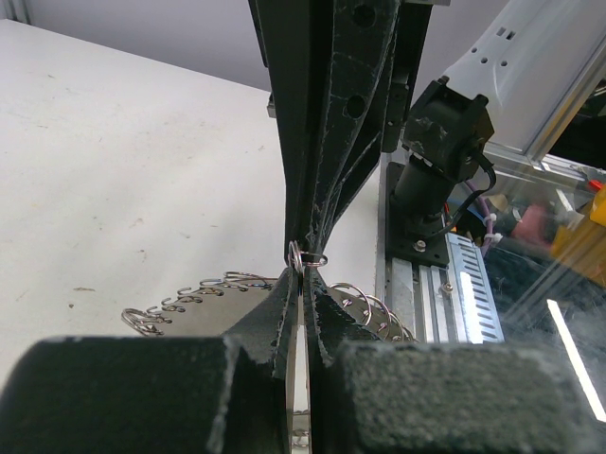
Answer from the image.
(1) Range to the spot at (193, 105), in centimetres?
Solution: The camera is 56 cm from the spot at (193, 105).
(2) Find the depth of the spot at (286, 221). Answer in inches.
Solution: Roughly 7 in from the viewpoint.
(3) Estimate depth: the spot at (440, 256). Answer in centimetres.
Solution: Around 41 cm.
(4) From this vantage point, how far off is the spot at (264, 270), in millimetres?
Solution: Somewhere near 344 mm.
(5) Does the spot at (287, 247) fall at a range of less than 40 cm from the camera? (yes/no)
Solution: yes
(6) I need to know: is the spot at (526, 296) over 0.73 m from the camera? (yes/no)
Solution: no
